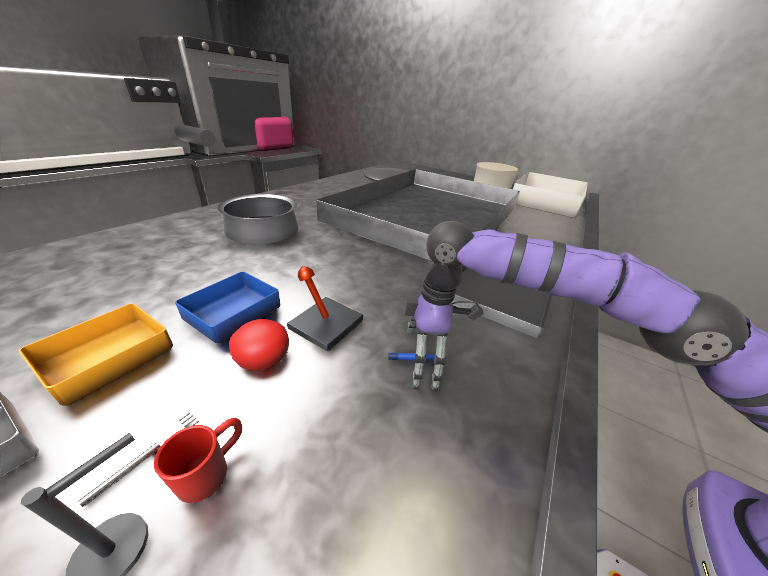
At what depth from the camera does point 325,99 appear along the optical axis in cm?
258.6

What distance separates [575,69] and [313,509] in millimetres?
2317

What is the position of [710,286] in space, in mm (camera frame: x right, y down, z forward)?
(1966, -9, 1745)

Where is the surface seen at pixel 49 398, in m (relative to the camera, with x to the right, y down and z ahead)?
(-0.551, 0.182, 0.477)

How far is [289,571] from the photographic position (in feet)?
1.079

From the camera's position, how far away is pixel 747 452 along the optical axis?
1.479 meters

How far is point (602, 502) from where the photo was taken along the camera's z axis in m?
1.239

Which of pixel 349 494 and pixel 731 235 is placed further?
pixel 731 235

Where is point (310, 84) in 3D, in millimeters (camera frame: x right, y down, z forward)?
(-660, -1826, 2601)

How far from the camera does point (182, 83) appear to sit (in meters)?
1.950

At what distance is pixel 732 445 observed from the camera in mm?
1505

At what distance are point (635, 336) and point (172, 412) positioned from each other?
8.822ft

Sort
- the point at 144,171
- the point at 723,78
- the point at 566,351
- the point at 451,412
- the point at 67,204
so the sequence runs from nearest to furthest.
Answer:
1. the point at 451,412
2. the point at 566,351
3. the point at 723,78
4. the point at 67,204
5. the point at 144,171

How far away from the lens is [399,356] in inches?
23.42

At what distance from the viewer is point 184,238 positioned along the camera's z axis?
98.0cm

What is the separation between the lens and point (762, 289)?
1632 mm

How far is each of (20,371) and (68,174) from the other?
1776mm

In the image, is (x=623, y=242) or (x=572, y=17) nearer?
(x=572, y=17)

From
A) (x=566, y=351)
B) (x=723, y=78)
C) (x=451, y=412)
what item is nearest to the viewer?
(x=451, y=412)

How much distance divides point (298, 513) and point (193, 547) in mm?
119

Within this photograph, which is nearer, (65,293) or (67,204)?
(65,293)

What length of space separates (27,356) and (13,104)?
1.833 m

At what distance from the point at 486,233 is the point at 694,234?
2088 millimetres
